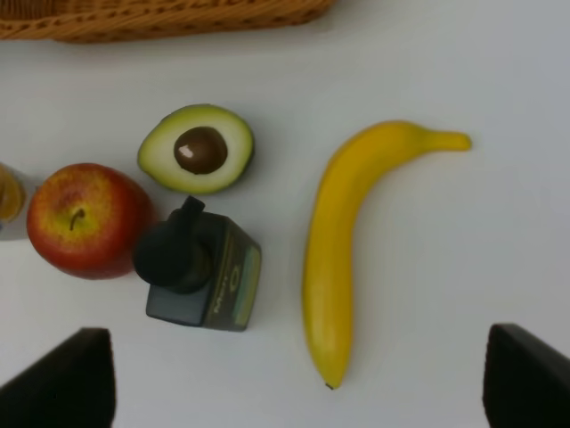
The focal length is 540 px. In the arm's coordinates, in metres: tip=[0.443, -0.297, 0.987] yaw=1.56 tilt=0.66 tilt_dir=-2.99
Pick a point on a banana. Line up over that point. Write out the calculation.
Banana: at (385, 146)
Spot straight below the gripper: (337, 357)
Error right in the image ≈ 0.037 m
Error up in the image ≈ 0.140 m
Image right, in the arm's axes = (cos(yaw), sin(yaw)) = (cos(1.56), sin(1.56)) = (0.011, 1.000)
Image up, in the arm's axes = (-sin(yaw), cos(yaw)) = (-1.000, 0.011)
Move = error right · image right + error up · image up = 0.037 · (0.011, 1.000) + 0.140 · (-1.000, 0.011) = (-0.140, 0.039) m
Goal = tip + move = (0.443, -0.297) + (-0.140, 0.039) = (0.303, -0.258) m
Length of the move = √((-0.140)² + 0.039²) = 0.145 m
Lined up to begin with (within 0.02 m)? 0.145 ≥ 0.02, so no
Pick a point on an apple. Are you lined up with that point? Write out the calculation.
Apple: at (90, 213)
Spot straight below the gripper: (337, 357)
Error right in the image ≈ -0.158 m
Error up in the image ≈ 0.093 m
Image right, in the arm's axes = (cos(yaw), sin(yaw)) = (cos(1.56), sin(1.56)) = (0.011, 1.000)
Image up, in the arm's axes = (-sin(yaw), cos(yaw)) = (-1.000, 0.011)
Move = error right · image right + error up · image up = -0.158 · (0.011, 1.000) + 0.093 · (-1.000, 0.011) = (-0.095, -0.157) m
Goal = tip + move = (0.443, -0.297) + (-0.095, -0.157) = (0.348, -0.454) m
Length of the move = √((-0.095)² + (-0.157)²) = 0.184 m
Lined up (within 0.02 m)? 0.184 ≥ 0.02, so no
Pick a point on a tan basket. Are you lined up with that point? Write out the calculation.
Tan basket: at (74, 21)
Spot straight below the gripper: (337, 357)
Error right in the image ≈ -0.181 m
Error up in the image ≈ 0.235 m
Image right, in the arm's axes = (cos(yaw), sin(yaw)) = (cos(1.56), sin(1.56)) = (0.011, 1.000)
Image up, in the arm's axes = (-sin(yaw), cos(yaw)) = (-1.000, 0.011)
Move = error right · image right + error up · image up = -0.181 · (0.011, 1.000) + 0.235 · (-1.000, 0.011) = (-0.237, -0.178) m
Goal = tip + move = (0.443, -0.297) + (-0.237, -0.178) = (0.206, -0.475) m
Length of the move = √((-0.237)² + (-0.178)²) = 0.296 m
Lined up (within 0.02 m)? 0.296 ≥ 0.02, so no
